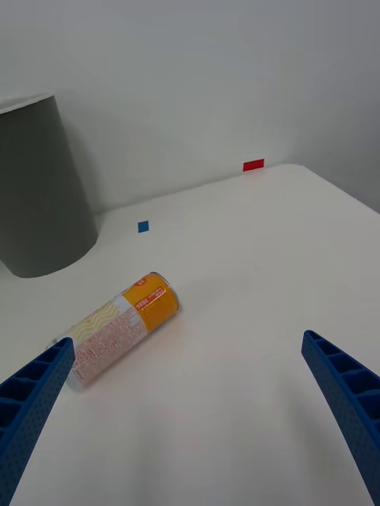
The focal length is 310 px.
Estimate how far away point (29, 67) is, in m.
0.477
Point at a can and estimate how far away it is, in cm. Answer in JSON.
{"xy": [116, 327], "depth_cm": 29.8}
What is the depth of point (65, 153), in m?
0.443
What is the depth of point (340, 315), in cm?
31.0
